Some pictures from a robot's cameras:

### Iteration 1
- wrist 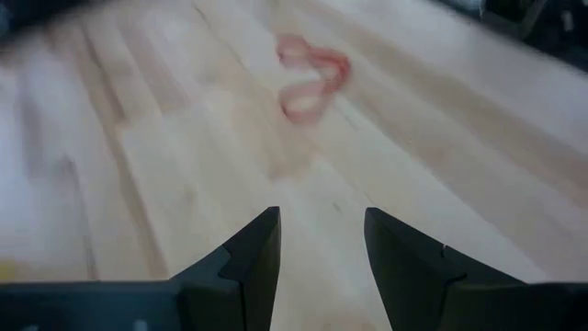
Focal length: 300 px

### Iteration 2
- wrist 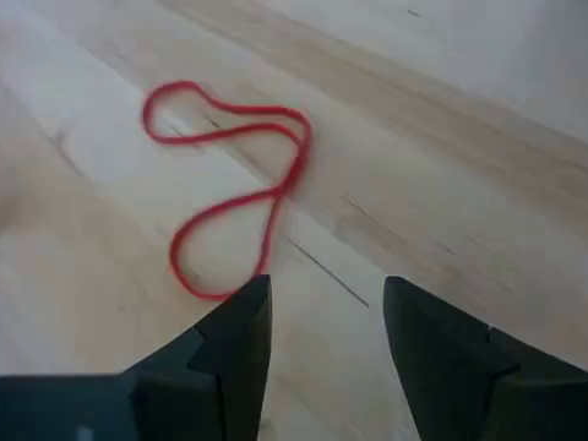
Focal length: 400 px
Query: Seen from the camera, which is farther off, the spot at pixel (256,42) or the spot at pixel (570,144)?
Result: The spot at pixel (256,42)
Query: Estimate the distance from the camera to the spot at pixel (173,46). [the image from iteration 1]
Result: 0.327m
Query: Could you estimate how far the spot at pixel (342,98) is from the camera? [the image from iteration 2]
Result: 0.157m
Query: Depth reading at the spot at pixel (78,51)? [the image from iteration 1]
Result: 0.359m
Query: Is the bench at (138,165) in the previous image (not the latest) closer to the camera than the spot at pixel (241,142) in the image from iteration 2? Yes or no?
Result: No
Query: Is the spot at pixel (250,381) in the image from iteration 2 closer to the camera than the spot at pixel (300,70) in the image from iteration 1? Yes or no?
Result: Yes
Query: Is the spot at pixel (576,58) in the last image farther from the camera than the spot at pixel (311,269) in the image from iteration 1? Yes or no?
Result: No
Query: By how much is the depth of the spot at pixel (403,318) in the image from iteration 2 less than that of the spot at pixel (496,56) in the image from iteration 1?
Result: 0.148m
